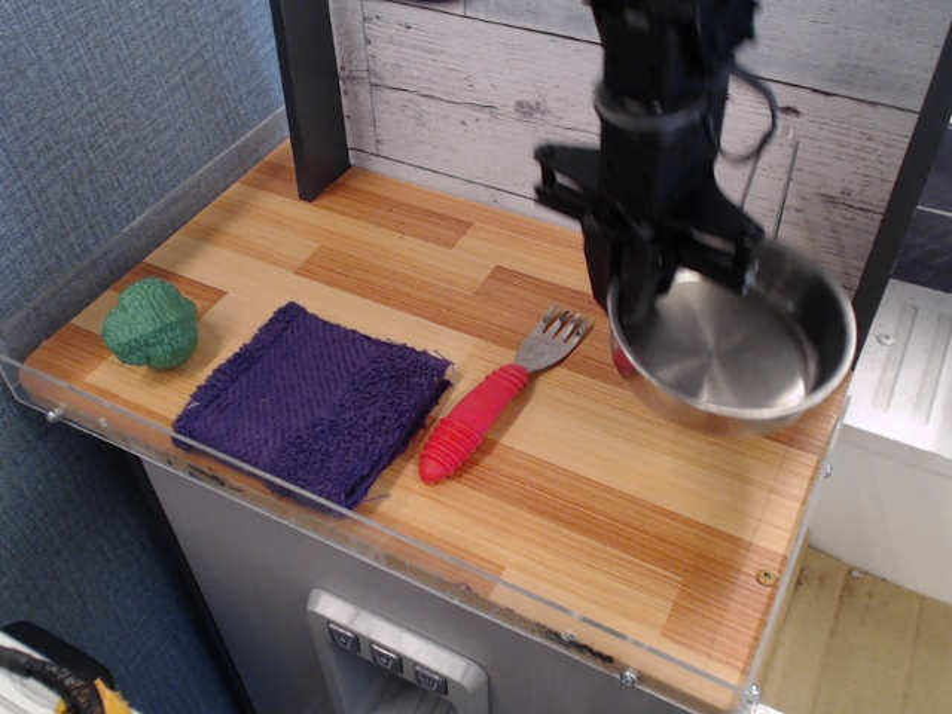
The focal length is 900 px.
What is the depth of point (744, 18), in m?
0.312
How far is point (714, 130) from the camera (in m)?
0.357
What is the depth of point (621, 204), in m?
0.358
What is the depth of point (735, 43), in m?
0.315
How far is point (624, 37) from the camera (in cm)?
30.7
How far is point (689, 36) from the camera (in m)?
0.302
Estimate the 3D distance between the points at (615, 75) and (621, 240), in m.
0.082
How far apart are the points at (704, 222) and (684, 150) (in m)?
0.028
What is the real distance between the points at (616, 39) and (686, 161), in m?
0.061
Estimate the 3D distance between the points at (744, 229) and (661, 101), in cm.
6.2
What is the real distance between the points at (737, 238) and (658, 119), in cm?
5.6
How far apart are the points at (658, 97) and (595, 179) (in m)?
0.060
